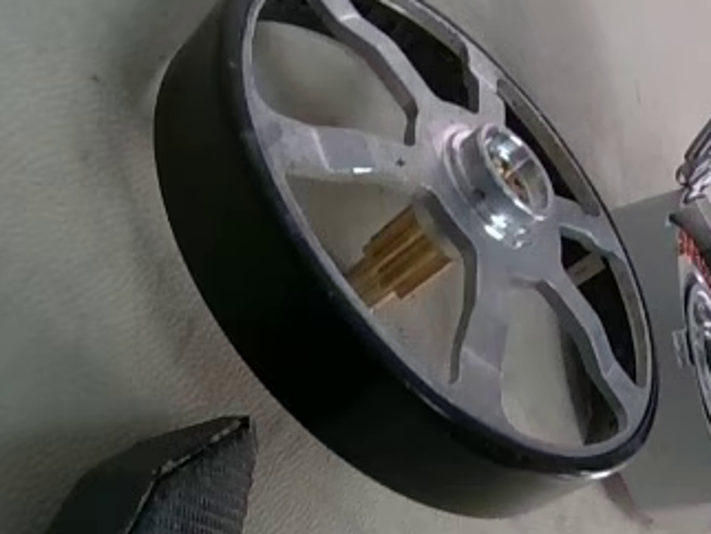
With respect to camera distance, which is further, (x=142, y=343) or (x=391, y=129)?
(x=391, y=129)

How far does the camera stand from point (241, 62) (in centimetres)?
10.6

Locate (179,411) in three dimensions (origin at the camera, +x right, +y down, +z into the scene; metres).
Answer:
(-0.021, 0.018, 0.106)

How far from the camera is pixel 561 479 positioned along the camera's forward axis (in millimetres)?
115

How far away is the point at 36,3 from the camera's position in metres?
0.111

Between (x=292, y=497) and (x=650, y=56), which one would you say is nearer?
(x=292, y=497)

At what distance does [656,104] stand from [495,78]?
218 millimetres

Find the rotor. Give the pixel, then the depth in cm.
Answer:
(506,285), 12.5 cm

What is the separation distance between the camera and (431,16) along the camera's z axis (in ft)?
0.480

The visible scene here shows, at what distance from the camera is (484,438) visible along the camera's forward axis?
0.329 ft

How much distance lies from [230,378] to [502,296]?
0.039 meters

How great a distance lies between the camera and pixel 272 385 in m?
0.101

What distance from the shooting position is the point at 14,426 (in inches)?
3.56

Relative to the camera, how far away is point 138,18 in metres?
0.123

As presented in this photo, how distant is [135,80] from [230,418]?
4.6 centimetres

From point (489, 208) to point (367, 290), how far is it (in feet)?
0.070

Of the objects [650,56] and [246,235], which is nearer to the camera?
[246,235]

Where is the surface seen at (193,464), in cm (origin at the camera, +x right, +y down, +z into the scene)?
(-1.6, 1.9, 8.5)
